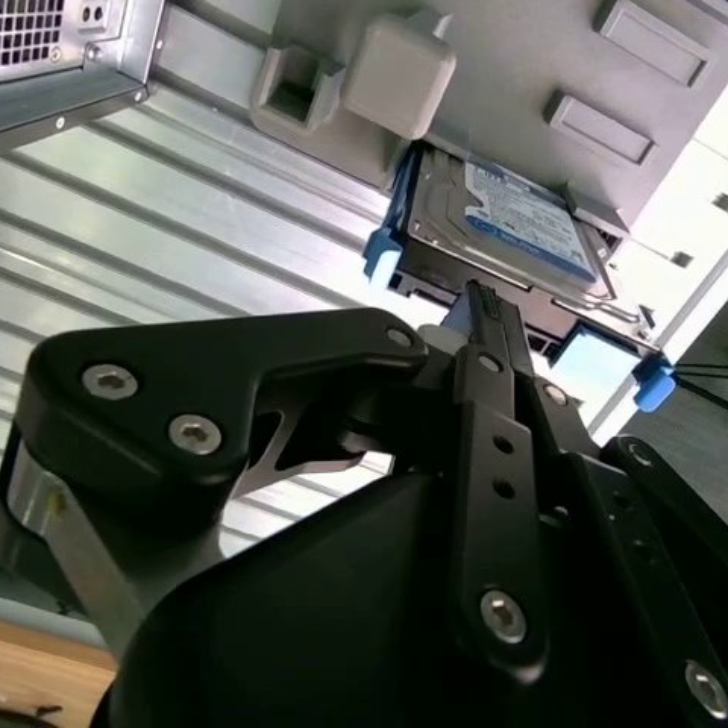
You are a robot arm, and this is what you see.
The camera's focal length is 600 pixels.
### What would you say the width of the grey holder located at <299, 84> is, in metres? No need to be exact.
0.04 m

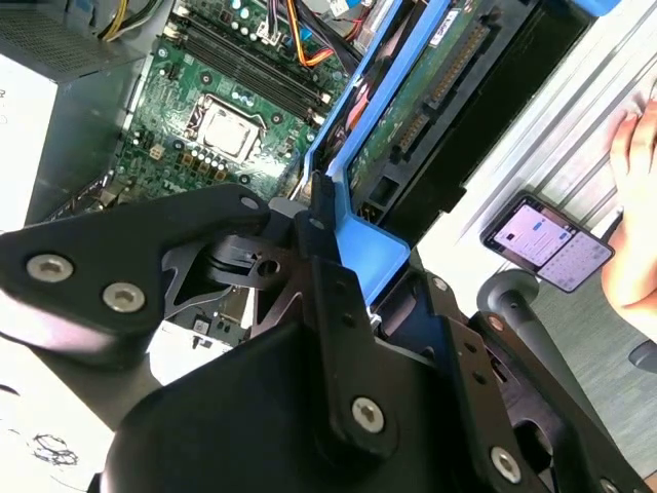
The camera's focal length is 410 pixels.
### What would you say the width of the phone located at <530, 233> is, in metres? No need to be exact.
0.08 m

